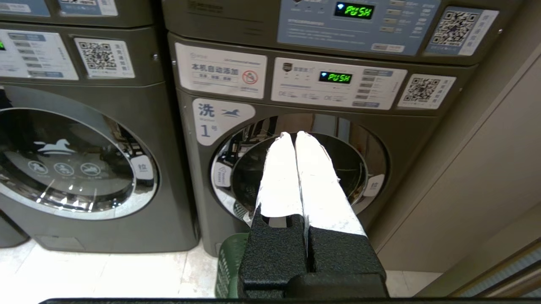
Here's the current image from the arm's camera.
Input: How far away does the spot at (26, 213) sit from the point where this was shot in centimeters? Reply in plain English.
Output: 95.9 cm from the camera.
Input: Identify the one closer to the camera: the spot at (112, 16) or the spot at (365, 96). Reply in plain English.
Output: The spot at (112, 16), I think.
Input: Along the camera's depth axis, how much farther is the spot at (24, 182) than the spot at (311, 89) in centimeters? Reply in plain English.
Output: My estimate is 25.9 cm.
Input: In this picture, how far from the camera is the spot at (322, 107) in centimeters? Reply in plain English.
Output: It's about 63.6 cm away.
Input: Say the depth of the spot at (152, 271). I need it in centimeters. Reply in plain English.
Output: 115.8 cm from the camera.
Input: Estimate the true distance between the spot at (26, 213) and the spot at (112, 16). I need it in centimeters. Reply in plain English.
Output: 85.0 cm or so.
